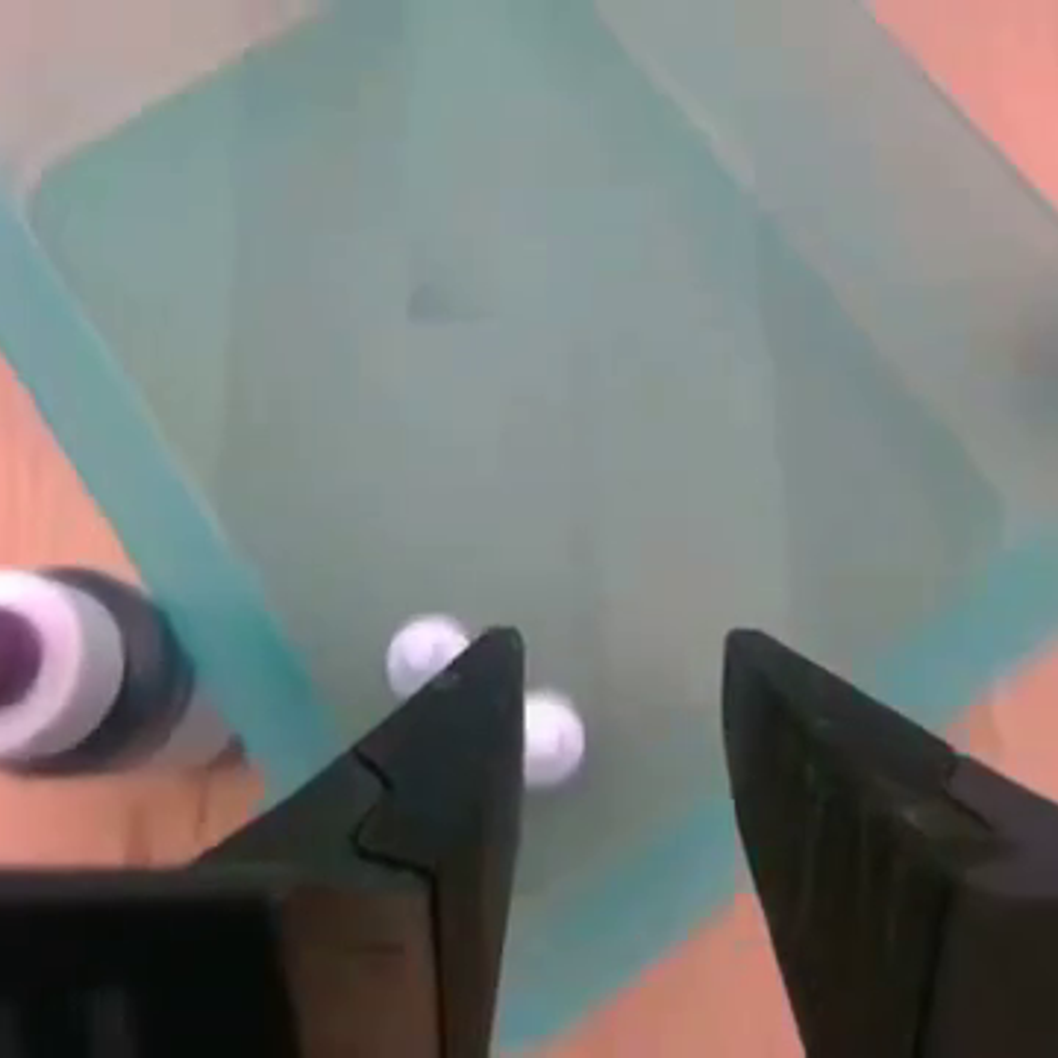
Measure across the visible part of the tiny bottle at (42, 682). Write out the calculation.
Real size ≈ 3.1 cm
Edge pixels: (38, 572), (47, 774)
Apparent size = √((47 - 38)² + (774 - 572)²) = 202 px
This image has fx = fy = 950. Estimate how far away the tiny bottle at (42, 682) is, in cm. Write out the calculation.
Depth = focal length · real size / apparent size = 950 · 3.1 / 202 = 14.6 cm
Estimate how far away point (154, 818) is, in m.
0.219
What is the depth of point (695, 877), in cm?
21.8
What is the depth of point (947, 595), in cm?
23.6
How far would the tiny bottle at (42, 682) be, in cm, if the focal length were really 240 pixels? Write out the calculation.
Depth = focal length · real size / apparent size = 240 · 3.1 / 202 = 3.7 cm
